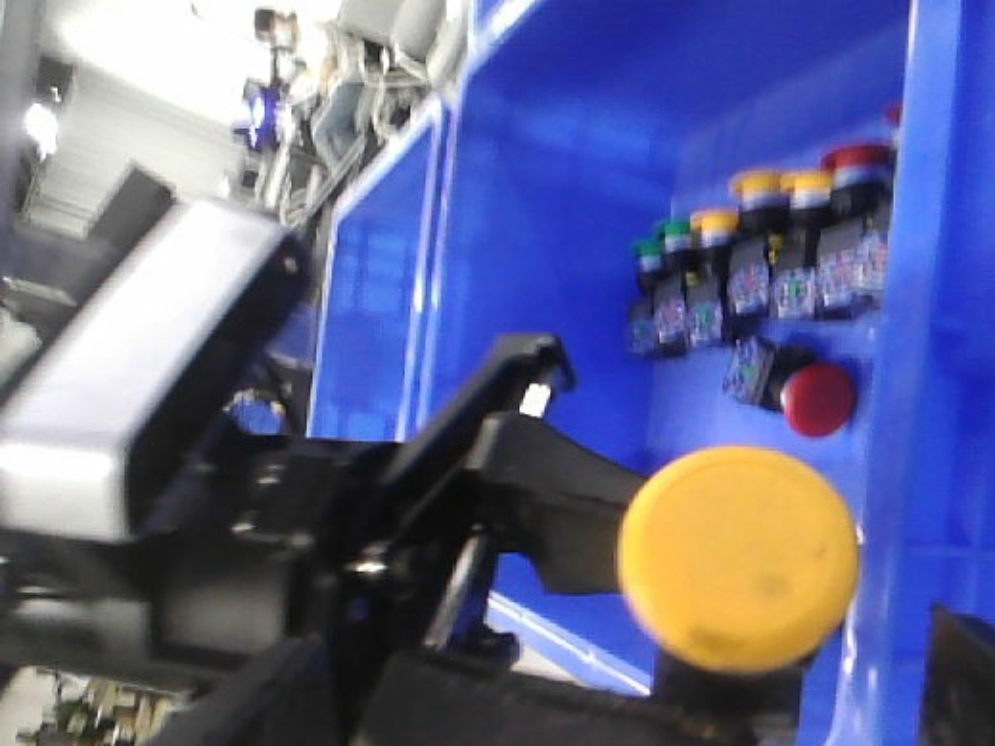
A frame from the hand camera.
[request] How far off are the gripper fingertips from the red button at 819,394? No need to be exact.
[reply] approximately 367 millimeters
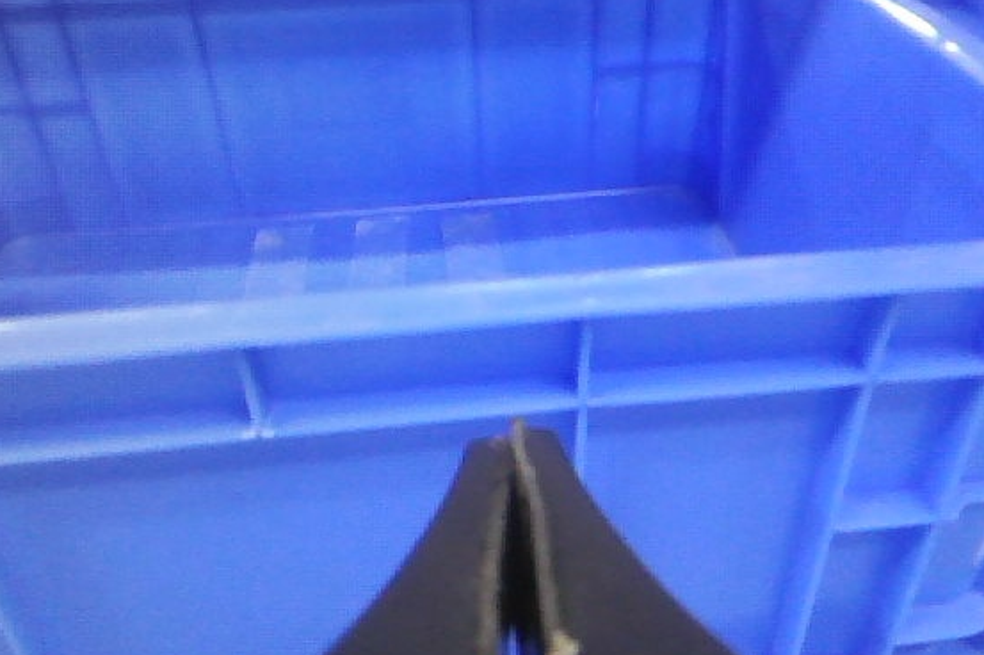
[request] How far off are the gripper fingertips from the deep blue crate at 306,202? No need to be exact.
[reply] approximately 406 millimeters
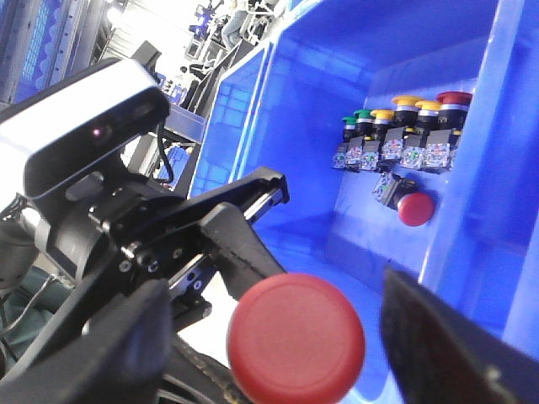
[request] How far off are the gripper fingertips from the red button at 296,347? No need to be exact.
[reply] approximately 12 millimeters
